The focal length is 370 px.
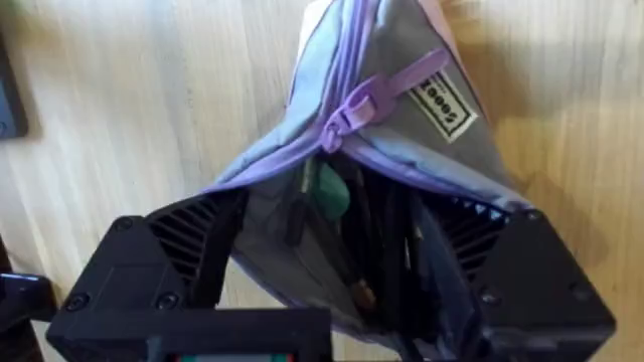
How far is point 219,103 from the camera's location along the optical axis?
24.9 centimetres

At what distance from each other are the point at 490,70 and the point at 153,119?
22.5 centimetres

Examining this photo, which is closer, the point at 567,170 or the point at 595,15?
the point at 595,15

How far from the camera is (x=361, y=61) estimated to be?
176mm

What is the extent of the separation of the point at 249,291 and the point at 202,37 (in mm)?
187

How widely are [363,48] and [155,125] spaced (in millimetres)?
169

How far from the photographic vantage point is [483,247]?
0.451 ft

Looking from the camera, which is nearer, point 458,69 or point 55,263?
point 458,69

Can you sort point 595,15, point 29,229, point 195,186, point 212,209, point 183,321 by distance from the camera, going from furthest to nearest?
point 29,229 > point 195,186 > point 595,15 > point 212,209 > point 183,321

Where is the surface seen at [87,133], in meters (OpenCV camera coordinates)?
(-0.184, -0.033, 0.283)

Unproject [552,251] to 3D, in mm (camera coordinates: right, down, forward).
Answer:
(77, 26, 126)

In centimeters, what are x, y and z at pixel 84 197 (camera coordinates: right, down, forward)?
(-19.8, 1.8, 30.1)

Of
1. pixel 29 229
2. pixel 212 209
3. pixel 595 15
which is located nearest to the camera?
pixel 212 209

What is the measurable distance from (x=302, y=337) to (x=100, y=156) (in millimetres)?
260

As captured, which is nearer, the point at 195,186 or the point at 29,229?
the point at 195,186

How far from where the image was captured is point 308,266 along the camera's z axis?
20.3cm

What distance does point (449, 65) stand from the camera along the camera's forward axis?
188 millimetres

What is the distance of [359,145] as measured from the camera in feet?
0.57

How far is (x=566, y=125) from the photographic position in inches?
8.00

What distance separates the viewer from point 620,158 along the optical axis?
0.660 feet

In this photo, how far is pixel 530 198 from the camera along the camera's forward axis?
0.22 meters

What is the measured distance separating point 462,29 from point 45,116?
0.31 metres

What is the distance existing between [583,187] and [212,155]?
0.766ft
